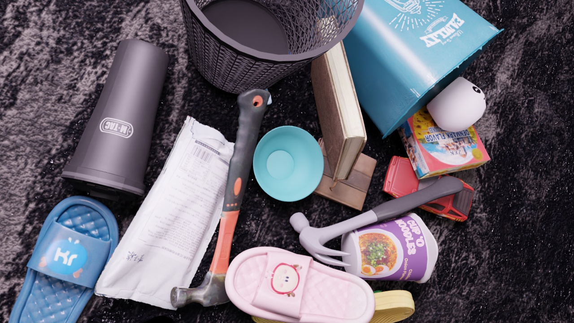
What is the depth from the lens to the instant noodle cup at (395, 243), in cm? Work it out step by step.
Edges: (341, 247), (437, 247)
Physical size across the line of sight ≈ 16.5 cm
Size in the image = 437 - 341 = 96 px
Focal length ≈ 410 px
Depth = focal length * physical size / size in the image = 410 * 16.5 / 96 = 70.5 cm
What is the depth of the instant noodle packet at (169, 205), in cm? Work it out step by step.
Edges: (220, 133), (130, 299)
Physical size across the line of sight ≈ 28.1 cm
Size in the image = sqrt((220 - 130)^2 + (299 - 133)^2) = 189 px
Depth = focal length * physical size / size in the image = 410 * 28.1 / 189 = 61.0 cm
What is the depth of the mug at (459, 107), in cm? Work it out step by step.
Edges: (437, 125), (480, 88)
Physical size across the line of sight ≈ 10.1 cm
Size in the image = sqrt((480 - 437)^2 + (125 - 88)^2) = 57 px
Depth = focal length * physical size / size in the image = 410 * 10.1 / 57 = 72.6 cm
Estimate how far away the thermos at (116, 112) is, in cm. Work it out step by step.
Edges: (162, 49), (96, 196)
Physical size across the line of sight ≈ 22.6 cm
Size in the image = sqrt((162 - 96)^2 + (196 - 49)^2) = 161 px
Depth = focal length * physical size / size in the image = 410 * 22.6 / 161 = 57.6 cm
